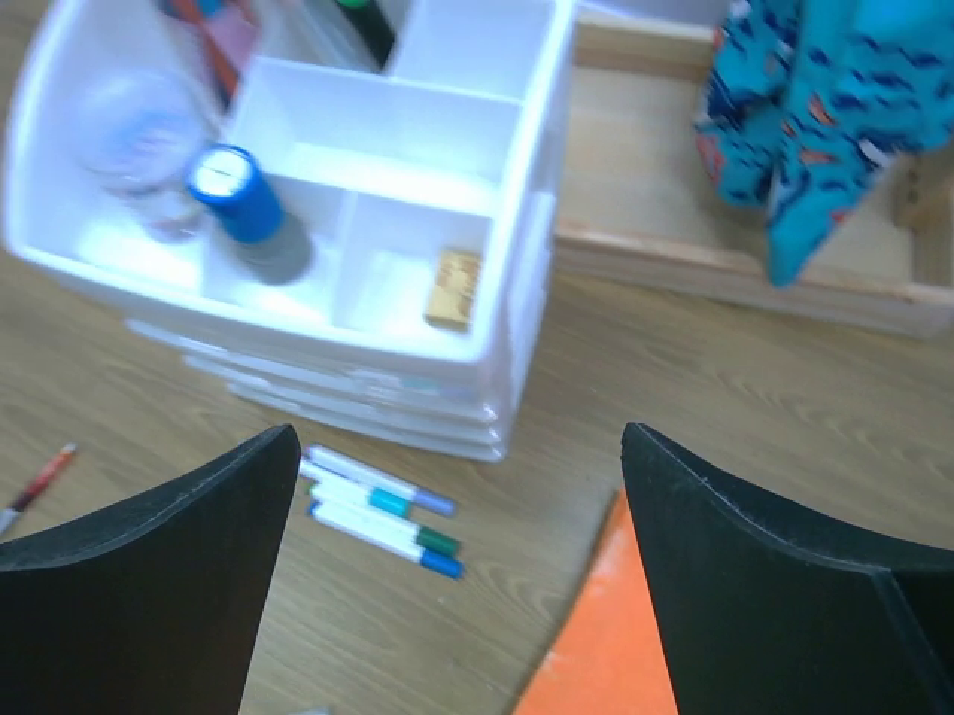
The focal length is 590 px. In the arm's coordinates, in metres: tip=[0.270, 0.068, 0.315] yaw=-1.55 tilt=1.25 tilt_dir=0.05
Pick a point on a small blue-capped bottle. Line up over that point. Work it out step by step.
Small blue-capped bottle: pixel (231, 186)
Spot straight below the gripper: (503, 539)
Gap right in the image ~ -0.092 m
Gap up in the image ~ 0.109 m
Image right, in the arm's axes = (cos(yaw), sin(yaw)) = (cos(-1.55), sin(-1.55)) = (0.021, -1.000)
Image up, in the arm's axes = (-sin(yaw), cos(yaw)) = (1.000, 0.021)
Move = gap right * image right + gap up * image up = -0.092 * (0.021, -1.000) + 0.109 * (1.000, 0.021) = (0.107, 0.094) m
Target = tip + move = (0.270, 0.068) + (0.107, 0.094) = (0.377, 0.162) m
Length of the move = sqrt(0.107**2 + 0.094**2) = 0.142 m
Already lined up (within 0.02 m)? 0.142 >= 0.02, so no
